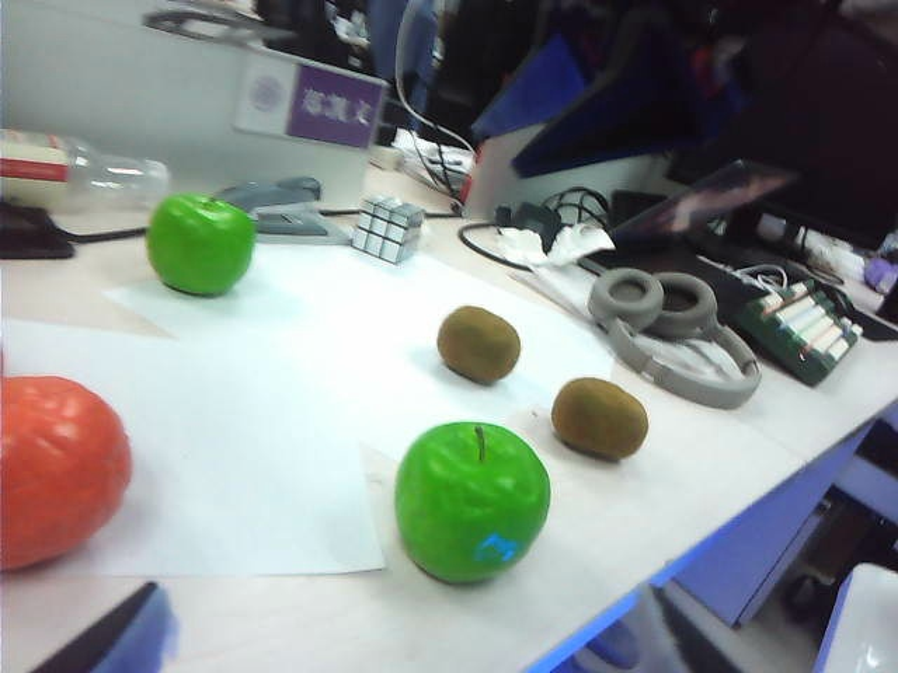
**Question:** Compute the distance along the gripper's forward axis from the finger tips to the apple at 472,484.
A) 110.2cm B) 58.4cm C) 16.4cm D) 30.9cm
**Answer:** C

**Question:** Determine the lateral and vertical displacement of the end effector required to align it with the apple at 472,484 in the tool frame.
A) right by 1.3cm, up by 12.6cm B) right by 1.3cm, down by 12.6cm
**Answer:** B

